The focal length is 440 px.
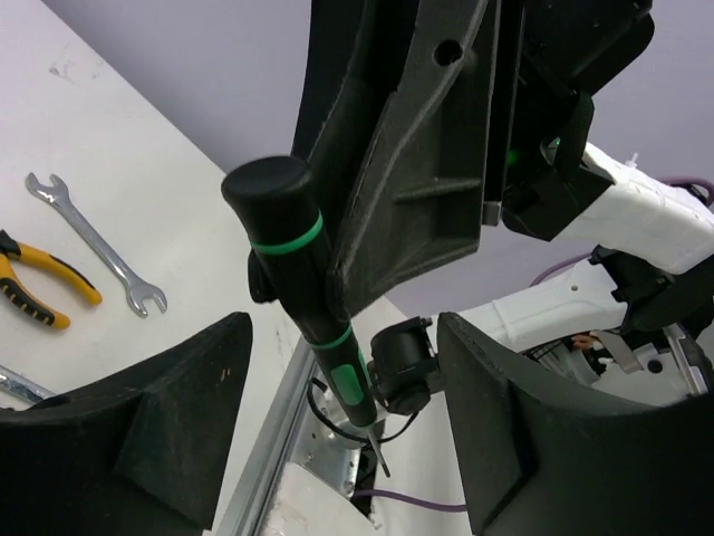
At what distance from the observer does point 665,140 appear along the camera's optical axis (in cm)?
62.4

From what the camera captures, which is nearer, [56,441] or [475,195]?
[56,441]

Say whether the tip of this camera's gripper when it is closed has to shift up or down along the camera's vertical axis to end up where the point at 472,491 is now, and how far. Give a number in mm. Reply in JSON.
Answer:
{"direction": "down", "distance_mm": 36}

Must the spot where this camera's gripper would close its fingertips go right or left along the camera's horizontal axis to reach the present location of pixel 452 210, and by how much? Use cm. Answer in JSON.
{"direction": "right", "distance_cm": 3.5}

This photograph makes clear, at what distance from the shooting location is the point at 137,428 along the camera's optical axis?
7.4cm

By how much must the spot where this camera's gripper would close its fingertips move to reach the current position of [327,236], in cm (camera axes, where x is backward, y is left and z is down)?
(3.2, 0.3, -2.7)

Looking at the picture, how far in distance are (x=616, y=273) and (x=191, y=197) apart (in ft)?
1.694

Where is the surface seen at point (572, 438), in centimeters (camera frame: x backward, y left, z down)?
(-5.5, -2.7, 2.1)

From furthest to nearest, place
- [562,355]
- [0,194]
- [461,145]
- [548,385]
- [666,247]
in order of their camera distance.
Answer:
[562,355]
[0,194]
[666,247]
[461,145]
[548,385]

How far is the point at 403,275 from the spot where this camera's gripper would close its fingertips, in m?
0.035

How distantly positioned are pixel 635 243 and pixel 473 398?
313 mm

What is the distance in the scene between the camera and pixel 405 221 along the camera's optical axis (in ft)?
0.393

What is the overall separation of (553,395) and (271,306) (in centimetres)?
53.0

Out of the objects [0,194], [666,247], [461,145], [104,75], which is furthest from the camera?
[104,75]

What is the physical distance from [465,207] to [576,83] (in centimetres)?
13.1

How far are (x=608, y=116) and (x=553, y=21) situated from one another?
51.7 cm

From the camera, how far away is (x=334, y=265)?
0.105 m

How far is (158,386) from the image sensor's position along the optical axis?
0.274ft

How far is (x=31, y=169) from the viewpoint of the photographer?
42.6 centimetres

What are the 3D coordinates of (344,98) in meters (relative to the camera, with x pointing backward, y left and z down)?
(-0.126, 0.005, -0.051)

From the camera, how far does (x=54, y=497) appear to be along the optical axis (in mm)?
58

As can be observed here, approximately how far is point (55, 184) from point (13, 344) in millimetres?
183

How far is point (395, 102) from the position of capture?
119 mm

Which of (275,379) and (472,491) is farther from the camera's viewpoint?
(275,379)

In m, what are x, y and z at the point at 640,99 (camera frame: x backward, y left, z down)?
(-0.603, -0.394, -0.244)

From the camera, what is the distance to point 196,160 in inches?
25.28

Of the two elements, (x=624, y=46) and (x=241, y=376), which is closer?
(x=241, y=376)
